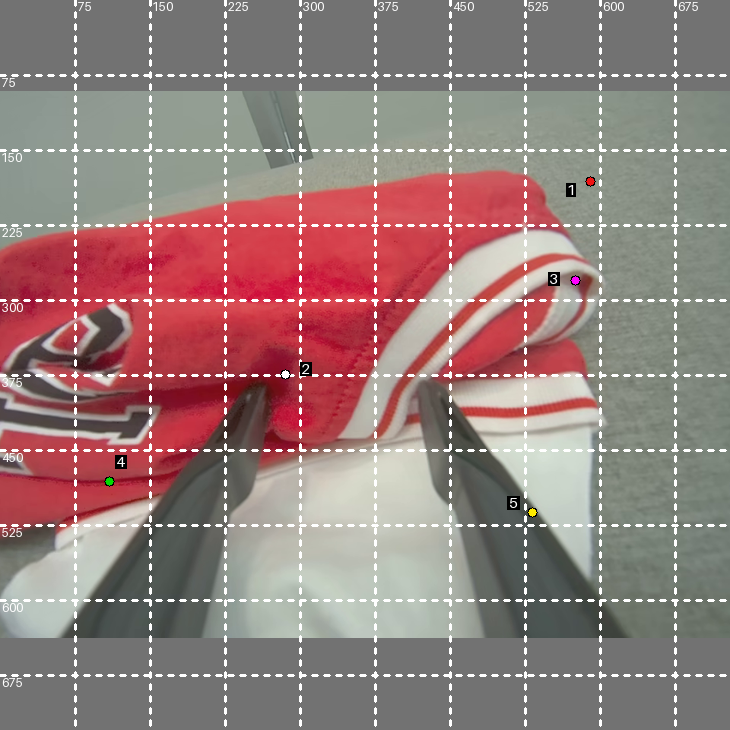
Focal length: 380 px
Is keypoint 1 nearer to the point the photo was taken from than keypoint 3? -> Nope.
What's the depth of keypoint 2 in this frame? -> Close to 9.9 centimetres.
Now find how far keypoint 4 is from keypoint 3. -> roughly 14.8 centimetres
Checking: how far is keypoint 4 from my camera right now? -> Around 10.4 centimetres.
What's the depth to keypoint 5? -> It's about 7.0 centimetres away.
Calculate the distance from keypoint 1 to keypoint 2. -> My estimate is 18.2 centimetres.
